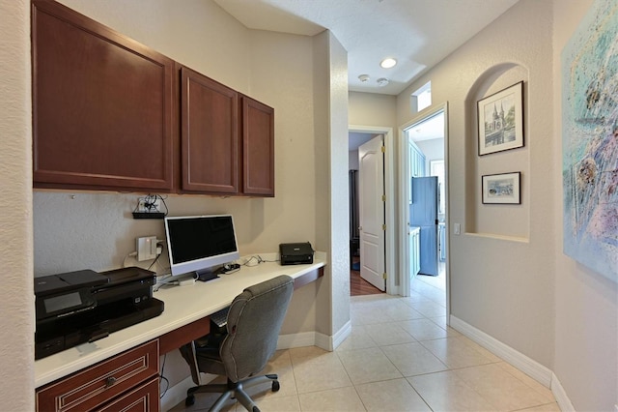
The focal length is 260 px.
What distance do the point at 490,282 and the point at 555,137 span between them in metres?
1.28

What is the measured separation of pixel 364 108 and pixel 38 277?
358cm

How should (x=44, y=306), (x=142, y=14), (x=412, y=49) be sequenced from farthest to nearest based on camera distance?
(x=412, y=49) → (x=142, y=14) → (x=44, y=306)

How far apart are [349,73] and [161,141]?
98.1 inches

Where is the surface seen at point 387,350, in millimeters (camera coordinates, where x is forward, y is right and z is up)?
(2344, 714, -1310)

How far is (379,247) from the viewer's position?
12.6ft

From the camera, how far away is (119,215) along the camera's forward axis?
4.95ft

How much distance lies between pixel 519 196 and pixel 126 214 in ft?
9.38

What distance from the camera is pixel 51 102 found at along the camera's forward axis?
103cm

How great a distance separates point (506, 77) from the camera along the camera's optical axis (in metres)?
2.21

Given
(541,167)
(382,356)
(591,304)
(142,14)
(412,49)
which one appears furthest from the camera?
(412,49)

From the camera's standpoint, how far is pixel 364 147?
4.23m

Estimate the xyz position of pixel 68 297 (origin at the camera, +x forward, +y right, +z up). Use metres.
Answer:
(0.98, -0.92, -0.35)

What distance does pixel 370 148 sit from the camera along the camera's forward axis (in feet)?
13.2

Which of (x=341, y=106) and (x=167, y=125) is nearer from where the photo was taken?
(x=167, y=125)

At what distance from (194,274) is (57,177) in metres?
1.06

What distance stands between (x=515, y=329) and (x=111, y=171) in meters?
2.97

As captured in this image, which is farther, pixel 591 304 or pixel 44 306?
pixel 591 304

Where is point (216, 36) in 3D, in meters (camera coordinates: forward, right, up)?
(2.10, -0.75, 1.38)

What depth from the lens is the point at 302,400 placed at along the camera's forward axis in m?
1.75

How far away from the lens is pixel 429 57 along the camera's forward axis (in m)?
2.81

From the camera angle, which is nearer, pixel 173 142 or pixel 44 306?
pixel 44 306

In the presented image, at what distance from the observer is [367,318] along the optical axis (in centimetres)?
301
